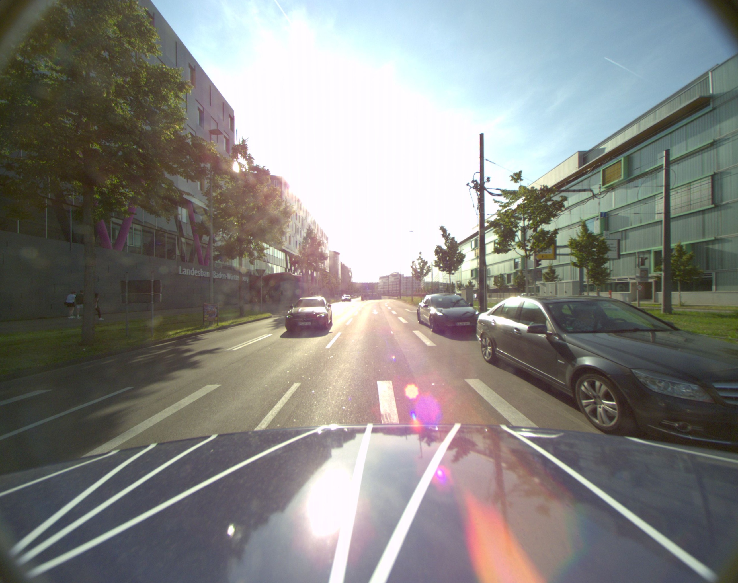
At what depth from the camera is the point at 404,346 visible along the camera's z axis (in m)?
7.98

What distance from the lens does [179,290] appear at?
26539mm

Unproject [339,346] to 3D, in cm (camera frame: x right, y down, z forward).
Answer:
(-98, 168, 833)

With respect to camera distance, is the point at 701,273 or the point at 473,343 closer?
the point at 473,343

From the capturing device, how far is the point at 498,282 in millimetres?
67907

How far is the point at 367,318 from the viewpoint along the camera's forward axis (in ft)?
56.2

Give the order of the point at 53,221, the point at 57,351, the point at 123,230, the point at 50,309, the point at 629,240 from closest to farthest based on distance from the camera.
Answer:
the point at 57,351 → the point at 50,309 → the point at 53,221 → the point at 123,230 → the point at 629,240

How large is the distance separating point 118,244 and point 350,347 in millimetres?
23487

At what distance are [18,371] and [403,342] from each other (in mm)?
9585

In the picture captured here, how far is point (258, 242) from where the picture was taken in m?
19.8

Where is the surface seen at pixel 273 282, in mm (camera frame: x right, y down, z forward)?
(-18729, -2276, 50237)

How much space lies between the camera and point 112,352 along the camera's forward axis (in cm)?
791

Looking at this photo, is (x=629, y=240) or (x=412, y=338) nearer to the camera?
(x=412, y=338)

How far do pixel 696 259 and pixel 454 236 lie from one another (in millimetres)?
33183

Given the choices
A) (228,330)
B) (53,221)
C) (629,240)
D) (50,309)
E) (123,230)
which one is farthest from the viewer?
(629,240)

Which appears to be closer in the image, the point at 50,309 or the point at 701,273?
the point at 50,309

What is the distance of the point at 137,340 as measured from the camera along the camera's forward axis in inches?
387

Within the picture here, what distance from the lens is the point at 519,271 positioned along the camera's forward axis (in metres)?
67.3

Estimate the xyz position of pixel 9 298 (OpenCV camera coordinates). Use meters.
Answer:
(-19.72, 0.20, 14.15)

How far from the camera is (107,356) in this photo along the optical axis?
24.6ft

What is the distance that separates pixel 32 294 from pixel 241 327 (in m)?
12.7

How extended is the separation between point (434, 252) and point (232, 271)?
2937cm

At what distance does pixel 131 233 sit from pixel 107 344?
70.9ft
